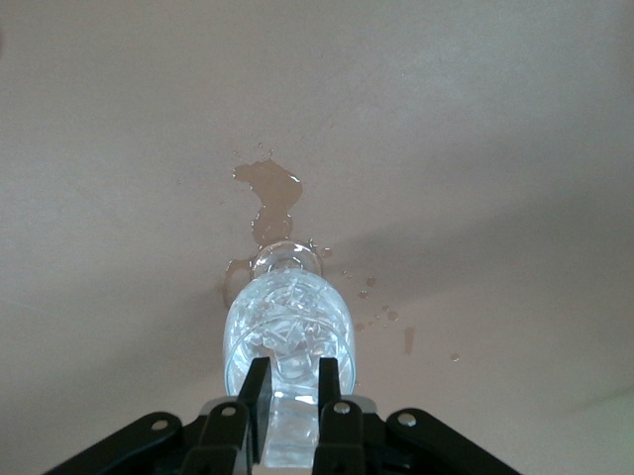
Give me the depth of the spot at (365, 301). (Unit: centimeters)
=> It's about 39.0 centimeters away.
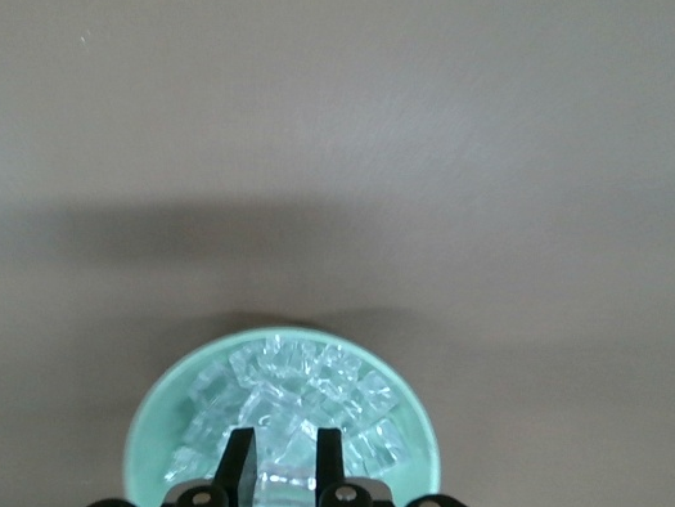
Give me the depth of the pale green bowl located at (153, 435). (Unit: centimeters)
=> It's about 22.2 centimeters away.
